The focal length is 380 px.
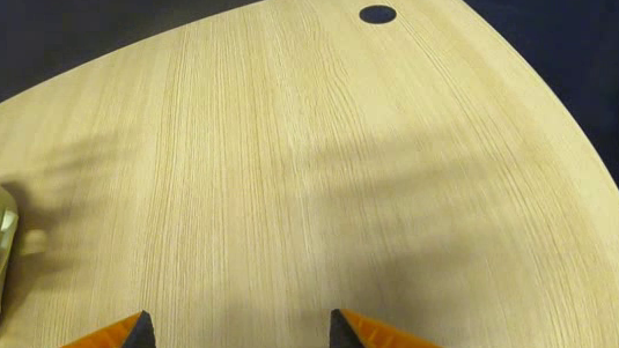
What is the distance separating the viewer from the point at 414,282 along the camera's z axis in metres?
0.296

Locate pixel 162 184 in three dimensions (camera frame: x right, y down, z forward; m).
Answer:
(-0.167, 0.014, 0.403)

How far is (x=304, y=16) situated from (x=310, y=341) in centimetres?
50.4

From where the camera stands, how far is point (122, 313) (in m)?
0.313

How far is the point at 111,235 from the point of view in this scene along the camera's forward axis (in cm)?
37.2

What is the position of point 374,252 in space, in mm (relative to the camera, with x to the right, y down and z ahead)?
(59, 77, 319)

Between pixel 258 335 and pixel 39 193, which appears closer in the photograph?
pixel 258 335

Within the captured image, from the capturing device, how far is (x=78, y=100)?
0.540m

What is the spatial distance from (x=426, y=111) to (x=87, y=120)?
48.7 cm

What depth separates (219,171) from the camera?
0.400m

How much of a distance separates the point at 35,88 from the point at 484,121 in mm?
803

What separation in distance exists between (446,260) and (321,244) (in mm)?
114

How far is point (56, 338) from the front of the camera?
0.987 ft

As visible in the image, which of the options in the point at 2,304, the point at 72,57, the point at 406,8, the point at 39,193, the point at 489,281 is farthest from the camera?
the point at 72,57

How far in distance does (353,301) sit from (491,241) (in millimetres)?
136

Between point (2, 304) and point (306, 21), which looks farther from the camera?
point (306, 21)

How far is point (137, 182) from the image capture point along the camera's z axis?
16.25 inches

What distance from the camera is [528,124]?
0.359m

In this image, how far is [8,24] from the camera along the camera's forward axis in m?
0.438

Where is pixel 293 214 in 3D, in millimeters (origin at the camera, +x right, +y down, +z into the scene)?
(-15, 44, 355)

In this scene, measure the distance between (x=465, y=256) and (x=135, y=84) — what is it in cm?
52.4

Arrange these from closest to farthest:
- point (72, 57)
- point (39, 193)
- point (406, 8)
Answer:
point (39, 193) → point (406, 8) → point (72, 57)

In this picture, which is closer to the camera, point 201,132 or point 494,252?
point 494,252
